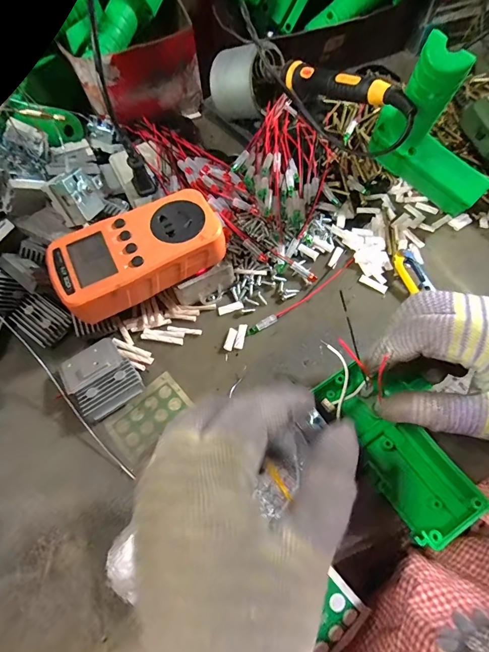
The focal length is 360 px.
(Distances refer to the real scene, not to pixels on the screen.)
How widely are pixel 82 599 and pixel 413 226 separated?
1.300 feet

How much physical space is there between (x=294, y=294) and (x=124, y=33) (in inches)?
13.50

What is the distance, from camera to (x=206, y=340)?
12.01 inches

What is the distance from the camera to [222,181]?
1.123 feet

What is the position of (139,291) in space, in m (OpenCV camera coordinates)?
(-0.078, -0.026, 0.269)

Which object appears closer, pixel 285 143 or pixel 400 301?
pixel 400 301

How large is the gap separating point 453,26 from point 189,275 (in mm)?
504

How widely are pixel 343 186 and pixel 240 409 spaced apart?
28.8 centimetres

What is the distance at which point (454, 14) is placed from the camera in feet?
1.48

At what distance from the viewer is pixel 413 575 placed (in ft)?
0.71

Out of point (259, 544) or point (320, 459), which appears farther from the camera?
point (320, 459)

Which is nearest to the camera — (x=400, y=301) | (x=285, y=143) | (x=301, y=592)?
(x=301, y=592)

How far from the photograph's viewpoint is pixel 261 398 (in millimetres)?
163

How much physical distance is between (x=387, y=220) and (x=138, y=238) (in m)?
0.24

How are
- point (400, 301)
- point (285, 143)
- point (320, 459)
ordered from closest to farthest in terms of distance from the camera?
point (320, 459)
point (400, 301)
point (285, 143)

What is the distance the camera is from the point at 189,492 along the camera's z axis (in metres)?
0.13

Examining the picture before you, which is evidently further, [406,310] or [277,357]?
[277,357]

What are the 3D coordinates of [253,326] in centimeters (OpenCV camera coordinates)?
(0.8, 0.1, 30.5)

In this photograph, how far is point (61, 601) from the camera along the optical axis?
22.2 centimetres

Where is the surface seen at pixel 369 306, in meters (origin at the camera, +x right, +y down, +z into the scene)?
(0.110, -0.018, 0.319)

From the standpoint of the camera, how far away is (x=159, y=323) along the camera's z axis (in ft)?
1.01

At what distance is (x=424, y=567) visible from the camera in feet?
0.73

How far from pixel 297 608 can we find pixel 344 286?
0.25 metres
